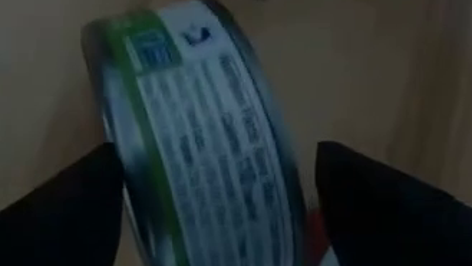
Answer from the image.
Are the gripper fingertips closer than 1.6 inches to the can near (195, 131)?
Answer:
Yes
